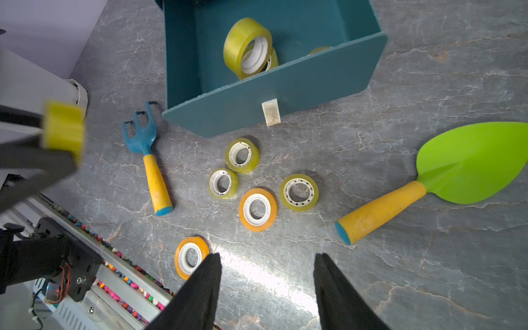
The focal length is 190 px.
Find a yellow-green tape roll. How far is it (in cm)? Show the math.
Position in the image: (242, 143)
Opposite edges: (229, 144), (254, 168)
Span in pixels = sqrt((254 - 229)**2 + (168 - 144)**2) = 35 px
Actual span ~ 5.1 cm
Distance from the camera = focal length * actual span / span in pixels = 190 * 5.1 / 35 = 27.7 cm
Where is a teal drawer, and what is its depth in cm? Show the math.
Position in the image: (213, 103)
Opposite edges: (167, 68), (374, 68)
Span in pixels = 374 - 167 = 207 px
Actual span ~ 18.6 cm
Distance from the camera = focal length * actual span / span in pixels = 190 * 18.6 / 207 = 17.1 cm
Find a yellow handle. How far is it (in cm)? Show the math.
Position in the image: (356, 225)
Opposite edges: (340, 235), (422, 183)
Span in pixels = sqrt((422 - 340)**2 + (235 - 183)**2) = 97 px
Actual span ~ 10.5 cm
Distance from the camera = focal length * actual span / span in pixels = 190 * 10.5 / 97 = 20.6 cm
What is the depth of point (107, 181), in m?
0.356
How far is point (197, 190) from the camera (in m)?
0.295
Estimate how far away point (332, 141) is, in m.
0.252
